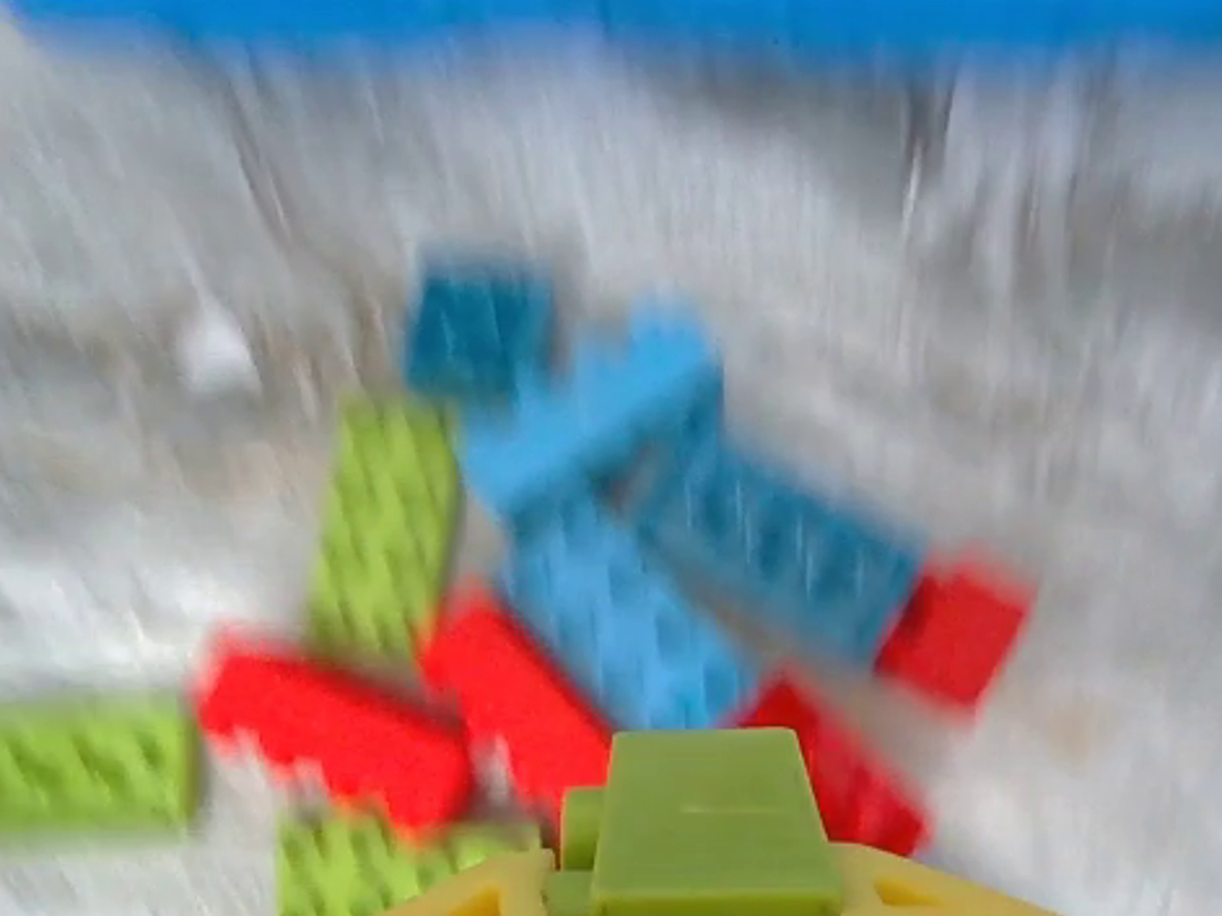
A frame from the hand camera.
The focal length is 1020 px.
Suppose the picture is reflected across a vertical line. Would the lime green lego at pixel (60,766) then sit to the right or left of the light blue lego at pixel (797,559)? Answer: Right
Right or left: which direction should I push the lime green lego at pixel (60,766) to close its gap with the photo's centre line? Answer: Right
